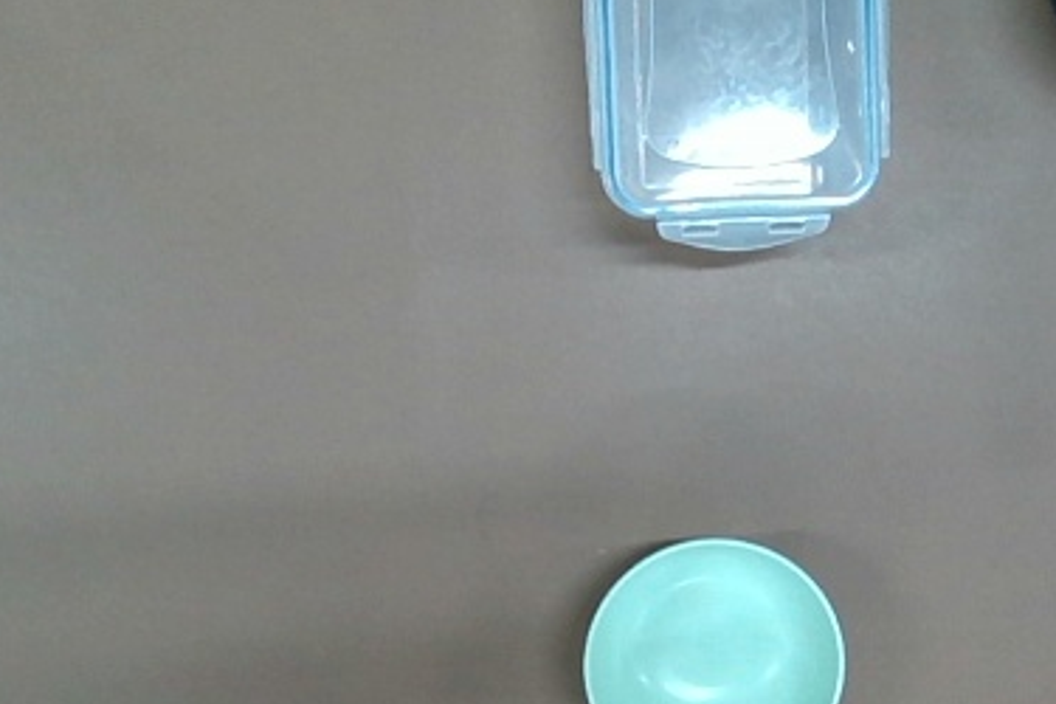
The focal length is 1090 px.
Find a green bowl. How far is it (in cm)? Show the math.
Location: (716, 640)
Endpoints: (584, 664), (843, 664)
Size in the image = 843 − 584 = 259 px
True size ≈ 13.7 cm
Depth = focal length × true size / size in the image = 1090 × 13.7 / 259 = 57.7 cm
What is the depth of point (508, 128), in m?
0.574
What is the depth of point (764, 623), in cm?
60.4
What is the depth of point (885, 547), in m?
0.610
